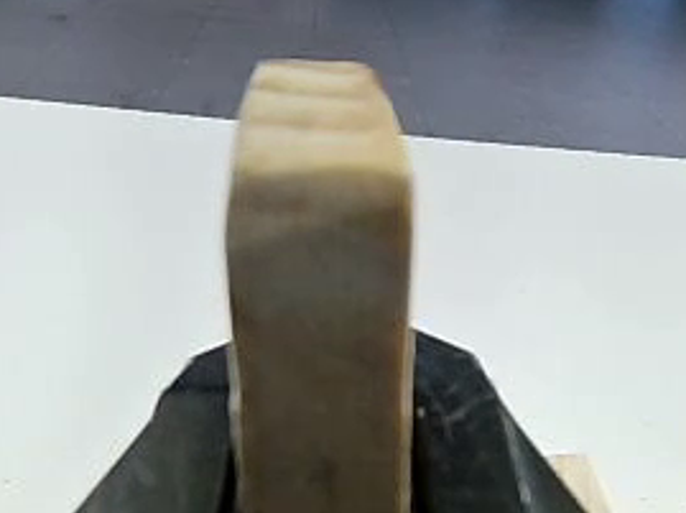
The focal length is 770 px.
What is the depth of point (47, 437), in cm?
25.3
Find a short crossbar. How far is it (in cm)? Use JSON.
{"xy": [320, 274], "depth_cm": 5.8}
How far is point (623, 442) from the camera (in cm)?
27.0
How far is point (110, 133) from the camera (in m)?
0.452
